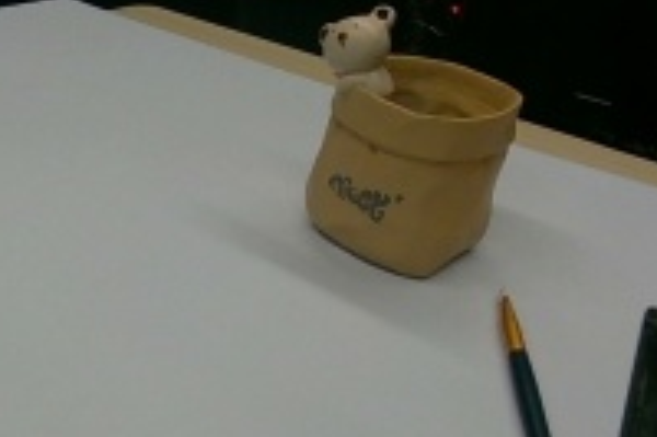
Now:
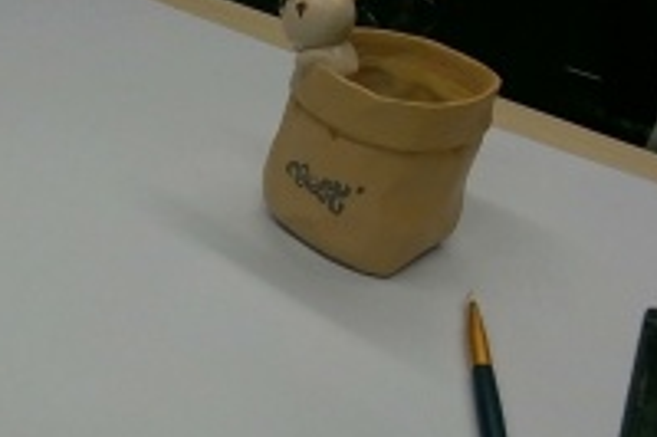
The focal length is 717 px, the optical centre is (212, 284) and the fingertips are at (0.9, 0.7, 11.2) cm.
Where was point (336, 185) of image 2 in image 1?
[376, 195]
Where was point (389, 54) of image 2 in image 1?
[418, 77]
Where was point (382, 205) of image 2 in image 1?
[419, 211]
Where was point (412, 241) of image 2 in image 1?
[447, 244]
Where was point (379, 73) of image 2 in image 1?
[410, 95]
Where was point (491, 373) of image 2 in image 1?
[526, 359]
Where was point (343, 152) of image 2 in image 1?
[382, 165]
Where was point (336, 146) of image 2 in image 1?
[376, 159]
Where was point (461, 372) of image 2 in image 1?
[497, 360]
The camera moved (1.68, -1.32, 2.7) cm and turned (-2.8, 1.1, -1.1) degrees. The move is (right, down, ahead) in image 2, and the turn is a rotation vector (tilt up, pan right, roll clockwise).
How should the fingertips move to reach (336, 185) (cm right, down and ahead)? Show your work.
Same point in image 1: (376, 195)
Lens distortion: small
Corrected for the turn = (376, 195) rotated by (2.8, -1.1, 1.1) degrees = (365, 163)
Disparity in x = 365 - 336 = 29 px
Pixels from centre = 365 - 212 = 153 px
Depth = (focal length * move right - pixels from centre * move ahead) / disparity = (717 * 1.68 - 153 * 2.7) / 29 = (1204.56 - 413.1) / 29 = 791.46 / 29 = 27.3 cm
Right of the camera = (x - centre x) * depth / focal length = (336 - 212) * 27.3 / 717 = 4.7 cm
Down from the camera = (y - centre y) * depth / focal length = (185 - 284) * 27.3 / 717 = -3.8 cm
Offset = (right, down, depth) - fingertips = (4.7, -3.8, 27.3) - (0.9, 0.7, 11.2) = (3.8, -4.5, 16.1) cm
Between the fingers? no
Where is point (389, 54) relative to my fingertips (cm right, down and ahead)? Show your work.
Same point in image 1: (418, 77)
Lens distortion: small
Corrected for the turn = (418, 77) rotated by (2.8, -1.1, 1.1) degrees = (411, 44)
Disparity in x = 411 - 389 = 22 px
Pixels from centre = 411 - 212 = 199 px
Depth = (focal length * move right - pixels from centre * move ahead) / disparity = (717 * 1.68 - 199 * 2.7) / 22 = (1204.56 - 537.3) / 22 = 667.26 / 22 = 30.3 cm
Right of the camera = (x - centre x) * depth / focal length = (389 - 212) * 30.3 / 717 = 7.5 cm
Down from the camera = (y - centre y) * depth / focal length = (54 - 284) * 30.3 / 717 = -9.7 cm
Offset = (right, down, depth) - fingertips = (7.5, -9.7, 30.3) - (0.9, 0.7, 11.2) = (6.6, -10.4, 19.1) cm
Between the fingers? no
